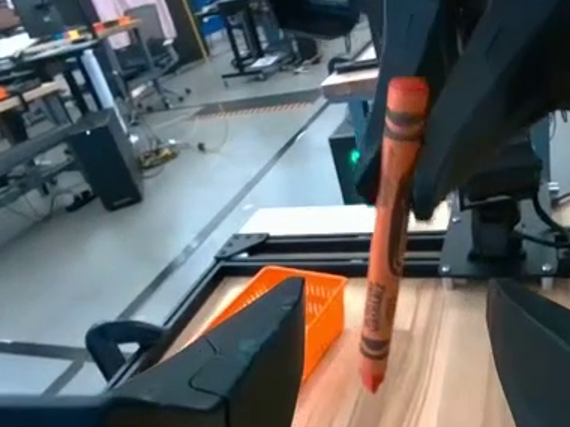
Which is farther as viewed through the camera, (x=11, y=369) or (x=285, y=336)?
(x=11, y=369)

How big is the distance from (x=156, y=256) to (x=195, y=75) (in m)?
3.935

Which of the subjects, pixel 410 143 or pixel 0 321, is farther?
pixel 0 321

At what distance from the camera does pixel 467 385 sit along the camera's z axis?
16.17 inches

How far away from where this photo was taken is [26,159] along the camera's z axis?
3.499 m

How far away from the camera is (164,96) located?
5645 millimetres

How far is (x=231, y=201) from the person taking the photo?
322.6cm

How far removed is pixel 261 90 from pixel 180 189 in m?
2.159

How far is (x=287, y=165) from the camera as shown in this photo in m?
3.509

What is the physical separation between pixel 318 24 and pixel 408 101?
11.0 cm

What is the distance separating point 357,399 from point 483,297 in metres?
0.179

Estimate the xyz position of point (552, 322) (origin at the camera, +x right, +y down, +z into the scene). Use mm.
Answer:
(44, 18, 74)

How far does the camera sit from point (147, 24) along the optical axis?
539.7 cm

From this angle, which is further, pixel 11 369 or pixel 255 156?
pixel 255 156

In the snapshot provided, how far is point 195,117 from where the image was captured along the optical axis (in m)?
5.209

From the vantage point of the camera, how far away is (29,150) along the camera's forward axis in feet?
11.475

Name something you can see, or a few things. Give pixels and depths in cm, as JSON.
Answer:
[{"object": "orange crayon", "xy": [383, 229], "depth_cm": 11.0}]

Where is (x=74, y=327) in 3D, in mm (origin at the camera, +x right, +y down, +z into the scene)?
(-976, 538, 2445)
